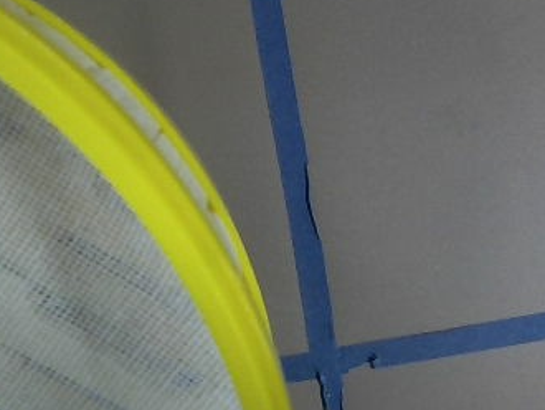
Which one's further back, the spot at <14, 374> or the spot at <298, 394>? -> spot at <298, 394>
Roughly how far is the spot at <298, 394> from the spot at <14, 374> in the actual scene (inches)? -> 4.9
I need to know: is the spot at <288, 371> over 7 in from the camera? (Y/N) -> Y.
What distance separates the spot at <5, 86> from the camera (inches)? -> 5.6
